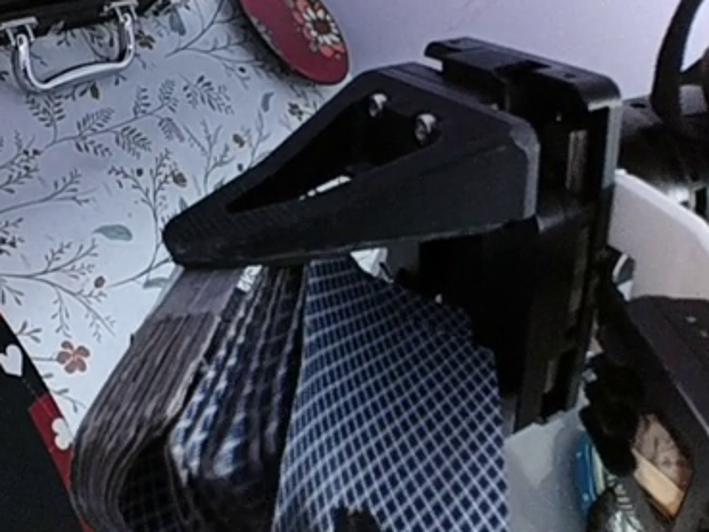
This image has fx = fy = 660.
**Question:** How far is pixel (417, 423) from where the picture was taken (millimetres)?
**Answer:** It's roughly 130 millimetres from the lens.

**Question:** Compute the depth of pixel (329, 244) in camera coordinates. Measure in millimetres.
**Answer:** I'd say 132 millimetres.

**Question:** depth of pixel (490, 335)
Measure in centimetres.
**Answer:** That's 16.9 centimetres.

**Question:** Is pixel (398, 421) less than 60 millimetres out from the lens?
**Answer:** no

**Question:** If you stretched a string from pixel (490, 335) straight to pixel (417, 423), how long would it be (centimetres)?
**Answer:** 4.6 centimetres

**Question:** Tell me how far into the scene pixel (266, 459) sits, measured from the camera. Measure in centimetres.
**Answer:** Somewhere near 10.2 centimetres.

